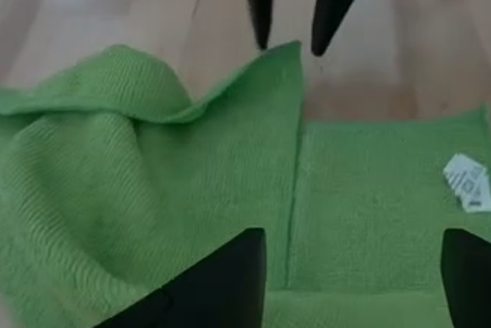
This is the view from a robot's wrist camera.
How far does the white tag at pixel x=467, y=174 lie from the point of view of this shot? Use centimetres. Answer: 23.4 centimetres.
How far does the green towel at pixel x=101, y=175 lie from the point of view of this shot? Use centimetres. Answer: 23.0 centimetres.
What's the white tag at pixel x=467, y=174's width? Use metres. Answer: 0.019 metres.
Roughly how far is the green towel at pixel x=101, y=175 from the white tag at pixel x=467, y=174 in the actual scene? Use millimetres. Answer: 176 millimetres.
